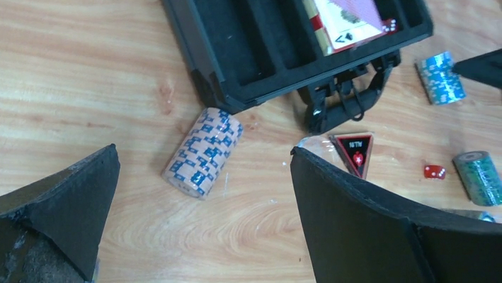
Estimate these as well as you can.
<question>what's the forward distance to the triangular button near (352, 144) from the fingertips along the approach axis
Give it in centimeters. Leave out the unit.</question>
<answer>11.5</answer>
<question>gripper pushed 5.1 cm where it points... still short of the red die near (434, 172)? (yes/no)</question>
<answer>yes</answer>
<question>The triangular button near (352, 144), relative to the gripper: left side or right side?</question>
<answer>right</answer>
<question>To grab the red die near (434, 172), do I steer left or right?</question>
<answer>right</answer>
